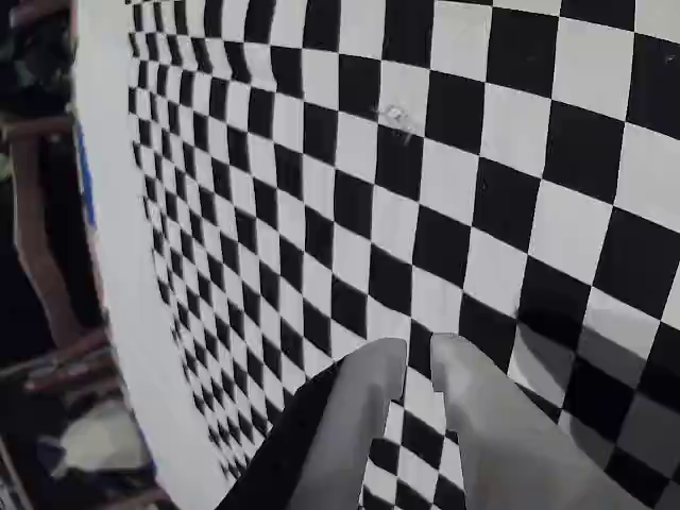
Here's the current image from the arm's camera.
- When you look at this picture and think about how far things are from the camera, which would you say is nearer, point column 207, row 260 or point column 16, row 112?
- point column 207, row 260
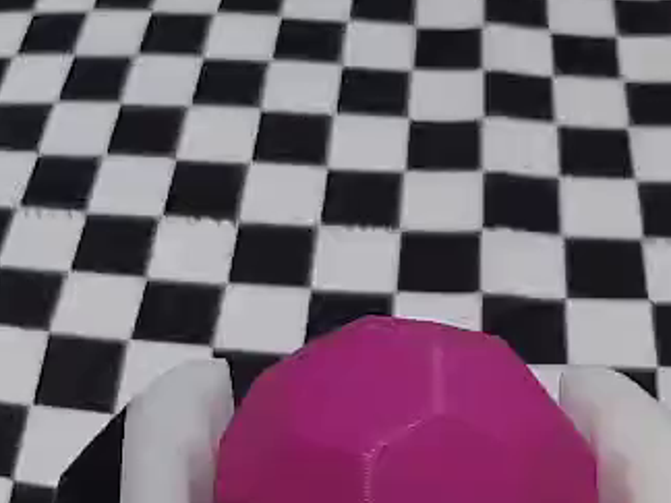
- When you look at this picture and think about how far things are from the camera, which would you say is nearer, point column 543, row 495 or point column 467, row 278?
- point column 543, row 495
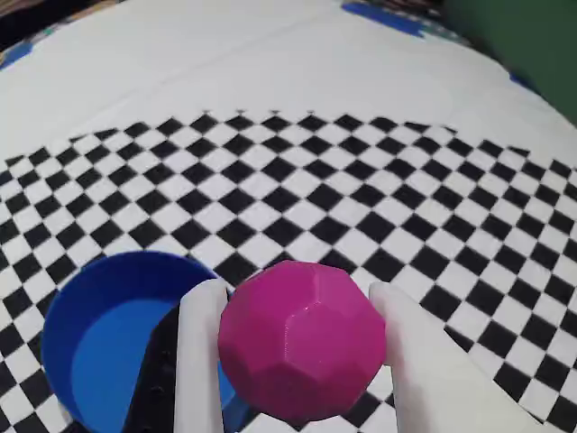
- When you look at this picture and think about how far things are from the camera, which would you say is nearer, point column 485, row 299 or point column 563, row 234?
- point column 485, row 299
